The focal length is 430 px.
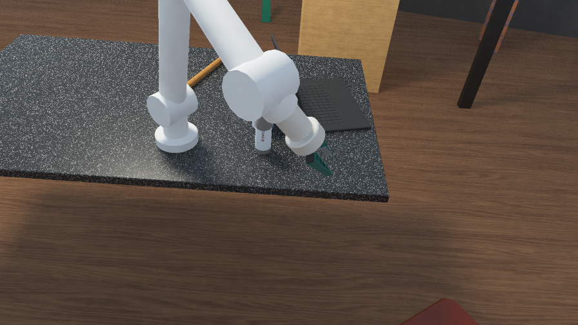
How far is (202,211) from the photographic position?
2.250 metres

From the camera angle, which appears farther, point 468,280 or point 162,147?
point 468,280

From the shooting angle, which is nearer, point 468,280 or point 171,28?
point 171,28

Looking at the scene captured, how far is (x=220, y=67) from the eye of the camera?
1730 millimetres

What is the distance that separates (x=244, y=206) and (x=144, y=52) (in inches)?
37.07

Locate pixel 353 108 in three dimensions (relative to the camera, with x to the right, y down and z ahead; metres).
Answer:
(0.232, -0.195, 1.542)

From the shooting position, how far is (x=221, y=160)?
129.8cm

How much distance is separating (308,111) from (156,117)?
523 mm

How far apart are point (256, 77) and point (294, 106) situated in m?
0.115

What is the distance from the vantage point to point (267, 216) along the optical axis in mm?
2253

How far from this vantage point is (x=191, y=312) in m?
1.815

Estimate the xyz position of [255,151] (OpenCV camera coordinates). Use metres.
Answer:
(-0.104, -0.035, 1.340)

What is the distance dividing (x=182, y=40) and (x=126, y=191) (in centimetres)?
146.3

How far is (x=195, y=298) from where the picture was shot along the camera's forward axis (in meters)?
1.867

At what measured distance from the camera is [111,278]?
191.2cm

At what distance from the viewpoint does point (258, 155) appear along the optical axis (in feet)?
4.348
